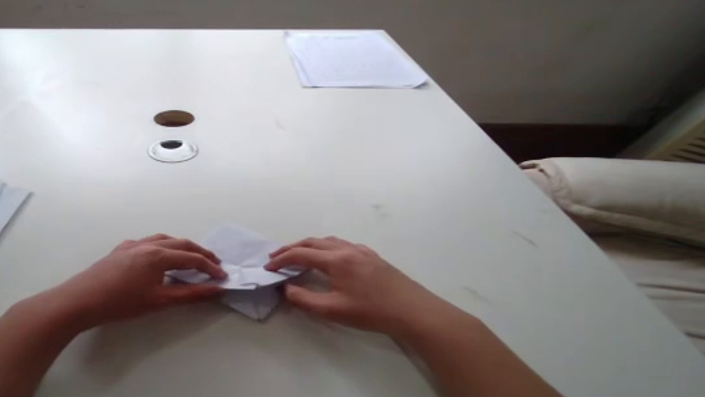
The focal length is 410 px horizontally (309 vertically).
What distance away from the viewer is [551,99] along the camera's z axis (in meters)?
1.923

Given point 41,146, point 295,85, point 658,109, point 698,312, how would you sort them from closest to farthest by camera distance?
point 41,146
point 295,85
point 698,312
point 658,109

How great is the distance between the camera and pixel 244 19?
4.731 ft

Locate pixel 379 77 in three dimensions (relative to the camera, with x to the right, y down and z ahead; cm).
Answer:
(3.3, -27.5, 80.4)

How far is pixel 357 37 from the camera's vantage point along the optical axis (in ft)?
3.154

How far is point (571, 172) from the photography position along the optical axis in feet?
3.735

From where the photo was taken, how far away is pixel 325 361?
324 millimetres

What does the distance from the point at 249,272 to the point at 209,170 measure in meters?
0.209

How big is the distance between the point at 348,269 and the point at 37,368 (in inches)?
9.76

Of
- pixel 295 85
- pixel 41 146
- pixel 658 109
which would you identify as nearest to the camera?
pixel 41 146

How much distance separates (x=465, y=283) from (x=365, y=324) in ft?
0.503

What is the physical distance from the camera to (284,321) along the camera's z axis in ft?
1.113

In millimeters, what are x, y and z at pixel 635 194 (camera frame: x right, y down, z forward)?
(571, 3, 1121)

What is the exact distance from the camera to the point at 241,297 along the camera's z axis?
0.341 m

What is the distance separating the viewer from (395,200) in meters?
0.523

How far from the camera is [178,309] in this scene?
0.316 m

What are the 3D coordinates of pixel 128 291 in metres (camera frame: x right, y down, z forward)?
(-0.163, 0.090, 0.264)

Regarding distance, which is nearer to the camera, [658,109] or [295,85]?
[295,85]

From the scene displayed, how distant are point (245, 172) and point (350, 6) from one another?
4.518 feet

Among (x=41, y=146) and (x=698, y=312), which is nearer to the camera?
(x=41, y=146)

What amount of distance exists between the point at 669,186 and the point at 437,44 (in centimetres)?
97.0

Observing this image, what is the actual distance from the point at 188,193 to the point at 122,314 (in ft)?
0.735
